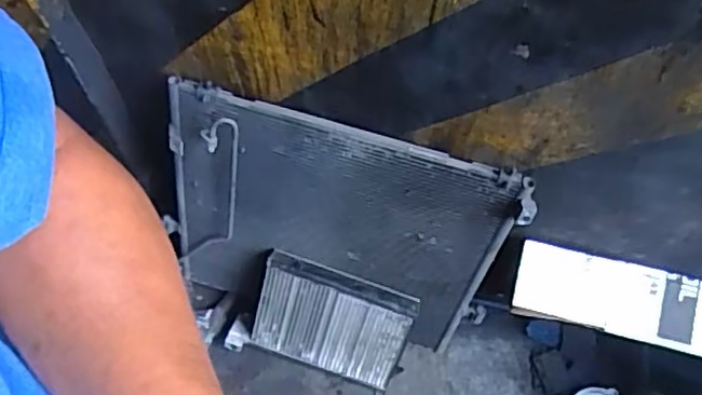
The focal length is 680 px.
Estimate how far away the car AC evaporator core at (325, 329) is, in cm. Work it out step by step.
Opposite edges: (259, 294), (404, 347)
Physical span ≈ 28.9 cm
Apparent span = sqrt((404 - 259)^2 + (347 - 294)^2) = 154 px
Distance from the camera = focal length * physical span / apparent span = 680 * 28.9 / 154 = 127.6 cm
